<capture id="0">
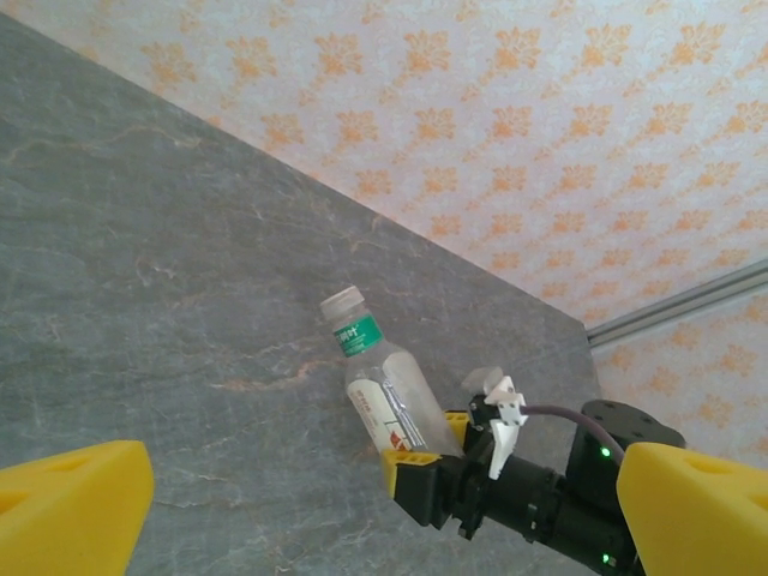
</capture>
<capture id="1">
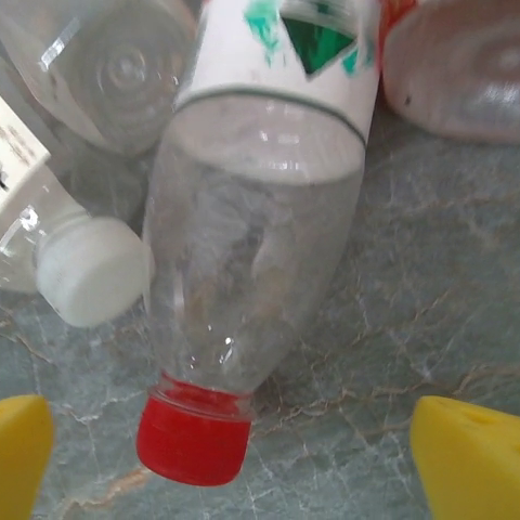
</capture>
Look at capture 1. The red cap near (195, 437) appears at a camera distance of 11 centimetres.
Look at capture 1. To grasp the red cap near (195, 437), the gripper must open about 3 centimetres.
